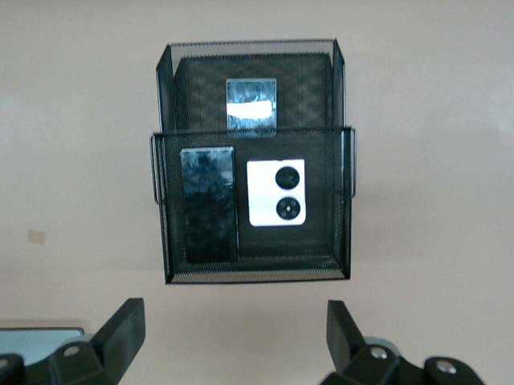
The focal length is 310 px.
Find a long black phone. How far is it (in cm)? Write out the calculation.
Position in the image: (209, 204)
Edge pixels: (206, 147), (212, 262)
Apparent size = √((212 − 206)² + (262 − 147)²) = 115 px
Physical size ≈ 16.0 cm
Depth = focal length × physical size / apparent size = 310 × 16.0 / 115 = 43.1 cm
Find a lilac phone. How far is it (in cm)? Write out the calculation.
Position in the image: (275, 192)
Edge pixels: (275, 160), (277, 225)
Apparent size = √((277 − 275)² + (225 − 160)²) = 65 px
Physical size ≈ 8.7 cm
Depth = focal length × physical size / apparent size = 310 × 8.7 / 65 = 41.5 cm
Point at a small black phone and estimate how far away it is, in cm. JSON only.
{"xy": [250, 105], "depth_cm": 46.2}
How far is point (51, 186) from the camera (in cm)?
54.8
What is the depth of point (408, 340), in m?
0.584
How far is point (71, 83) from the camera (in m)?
0.525
